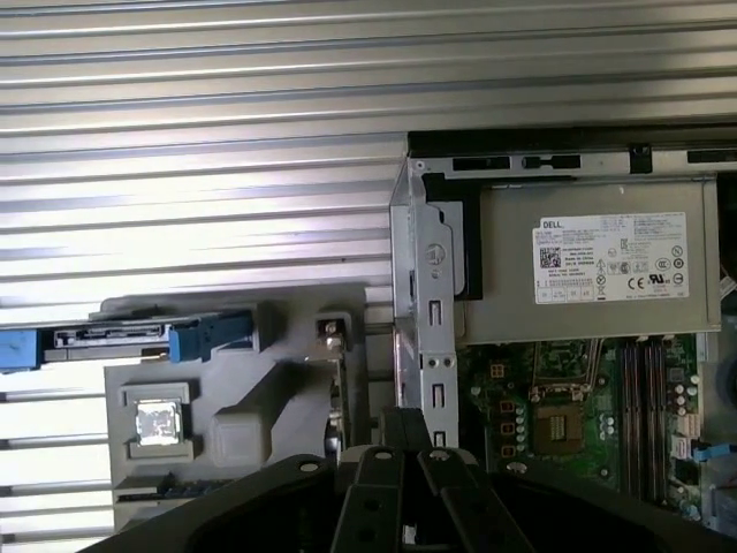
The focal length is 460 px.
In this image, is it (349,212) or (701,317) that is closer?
(701,317)

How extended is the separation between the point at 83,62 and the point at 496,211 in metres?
0.371

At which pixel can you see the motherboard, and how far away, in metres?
(506,415), 0.365 metres

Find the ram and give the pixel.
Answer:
(339,398)

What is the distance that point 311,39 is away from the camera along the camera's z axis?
0.378m

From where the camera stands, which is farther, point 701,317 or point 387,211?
point 387,211

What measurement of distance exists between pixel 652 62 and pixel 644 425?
11.87 inches

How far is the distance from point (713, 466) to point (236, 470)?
1.322 ft

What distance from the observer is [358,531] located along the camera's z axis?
7.8 centimetres

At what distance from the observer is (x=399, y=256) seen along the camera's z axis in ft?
1.214

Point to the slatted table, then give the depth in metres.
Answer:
(206, 115), 0.378 metres

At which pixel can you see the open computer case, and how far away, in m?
(428, 288), 0.208 m

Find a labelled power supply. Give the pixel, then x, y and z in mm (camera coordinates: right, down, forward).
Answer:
(506, 277), at (67, -2, 223)

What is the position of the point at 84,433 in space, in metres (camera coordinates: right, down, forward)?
(-0.240, 0.128, 0.379)

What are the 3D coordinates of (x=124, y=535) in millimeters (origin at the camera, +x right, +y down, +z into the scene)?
(-42, 44, 78)

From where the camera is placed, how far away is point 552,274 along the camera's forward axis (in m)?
0.223

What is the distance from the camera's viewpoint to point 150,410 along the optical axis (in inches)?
14.24

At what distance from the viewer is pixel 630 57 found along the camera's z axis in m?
0.379

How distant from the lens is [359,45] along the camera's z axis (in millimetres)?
378

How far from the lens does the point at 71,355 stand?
22.4cm

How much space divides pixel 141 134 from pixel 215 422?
26.6 centimetres

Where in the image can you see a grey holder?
[242,391]
